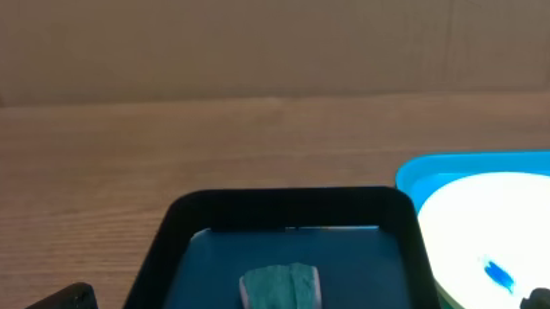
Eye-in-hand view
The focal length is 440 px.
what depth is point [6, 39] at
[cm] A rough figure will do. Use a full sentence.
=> Point [6, 39] is at a depth of 63 cm.
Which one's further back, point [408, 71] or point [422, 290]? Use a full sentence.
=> When point [408, 71] and point [422, 290] are compared by camera distance, the farther is point [408, 71].
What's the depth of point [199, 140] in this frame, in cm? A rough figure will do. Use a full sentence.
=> Point [199, 140] sits 53 cm from the camera.
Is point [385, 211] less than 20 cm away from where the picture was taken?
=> no
